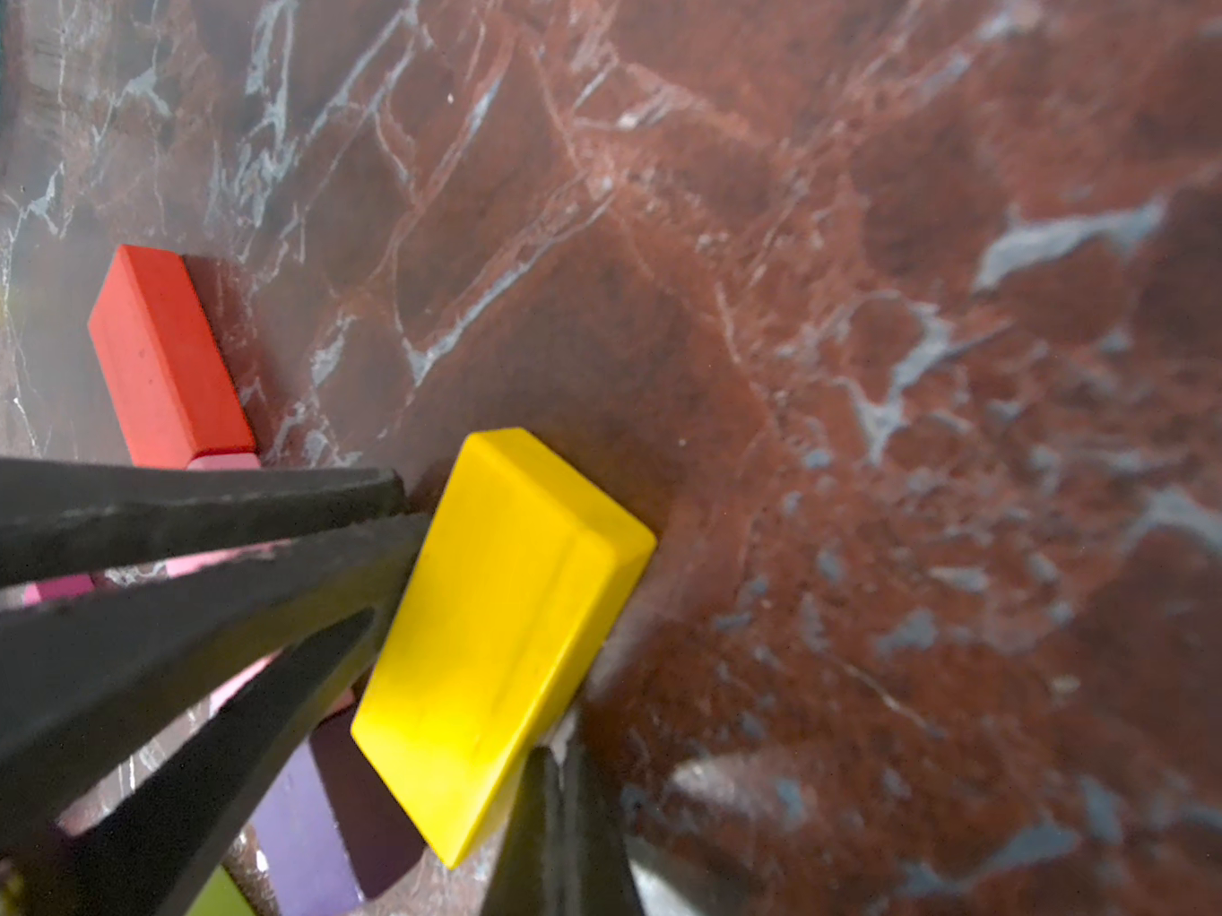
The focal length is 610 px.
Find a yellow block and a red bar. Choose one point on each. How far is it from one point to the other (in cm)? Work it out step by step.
Yellow block: pixel (507, 631), depth ≈ 8.7 cm
Red bar: pixel (166, 362), depth ≈ 14.1 cm
Offset across the image ≈ 9.3 cm
Depth offset = 14.1 - 8.7 = 5.4 cm
Total distance = √(offset across the image² + depth offset²) = √(9.3² + 5.4²) = 10.8 cm
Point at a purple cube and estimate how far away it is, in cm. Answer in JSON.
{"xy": [323, 815], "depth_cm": 11.4}
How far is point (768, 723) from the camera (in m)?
0.080
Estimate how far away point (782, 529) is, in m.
0.078
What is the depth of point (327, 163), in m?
0.126
